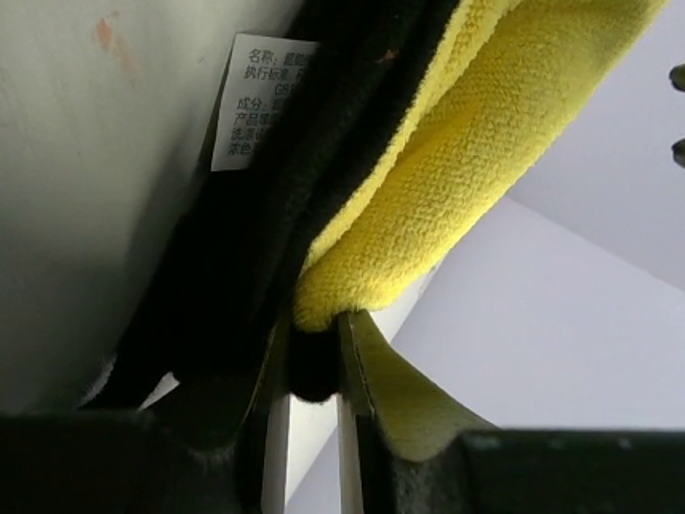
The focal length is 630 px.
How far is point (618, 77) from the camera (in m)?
0.731
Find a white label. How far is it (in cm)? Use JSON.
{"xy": [264, 66], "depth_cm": 9.2}
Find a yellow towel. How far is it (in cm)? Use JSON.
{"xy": [479, 133], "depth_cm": 12.8}
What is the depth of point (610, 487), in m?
0.032
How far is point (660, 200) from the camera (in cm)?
80.9
